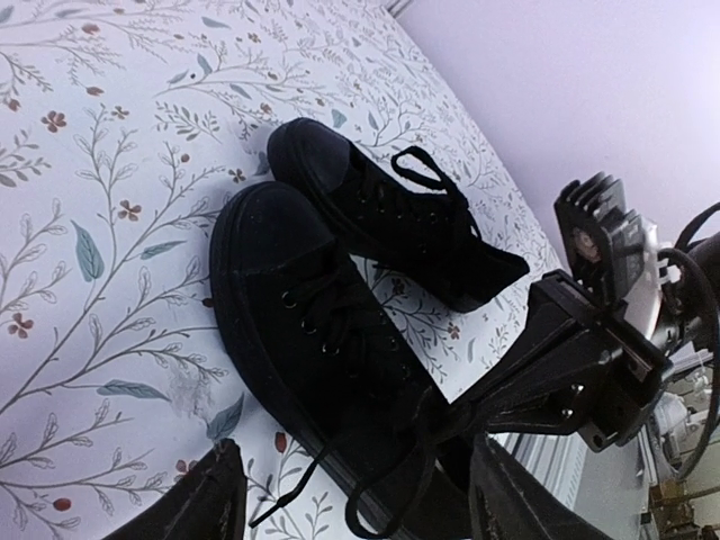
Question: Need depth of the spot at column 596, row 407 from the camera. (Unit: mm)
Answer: Approx. 173 mm.

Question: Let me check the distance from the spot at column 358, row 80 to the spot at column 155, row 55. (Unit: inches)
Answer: Approx. 10.4 in.

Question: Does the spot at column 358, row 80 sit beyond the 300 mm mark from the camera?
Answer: Yes.

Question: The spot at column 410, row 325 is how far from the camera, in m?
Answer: Approx. 0.302 m.

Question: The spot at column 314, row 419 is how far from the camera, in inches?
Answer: Approx. 7.0 in.

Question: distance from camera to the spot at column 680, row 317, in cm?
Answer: Approx. 17.3 cm.

